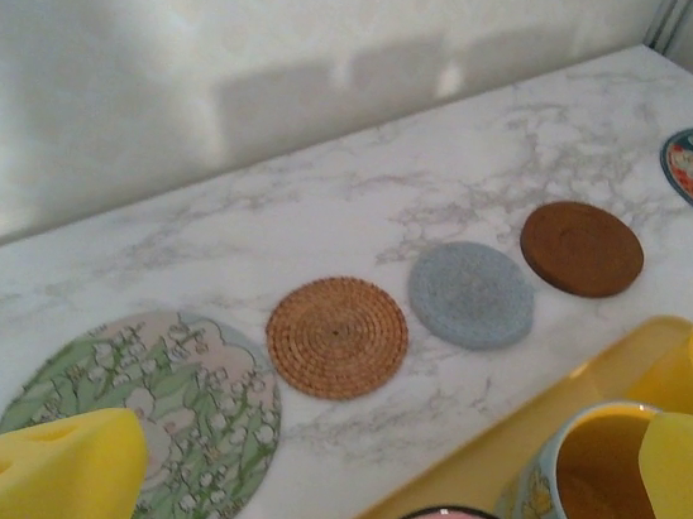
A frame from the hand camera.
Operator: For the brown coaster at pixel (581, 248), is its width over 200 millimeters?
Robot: no
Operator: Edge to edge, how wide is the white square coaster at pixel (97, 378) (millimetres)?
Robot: The camera can't see the white square coaster from here.
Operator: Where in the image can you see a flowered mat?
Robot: (149, 413)
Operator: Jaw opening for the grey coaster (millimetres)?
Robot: The grey coaster is roughly 106 millimeters across.
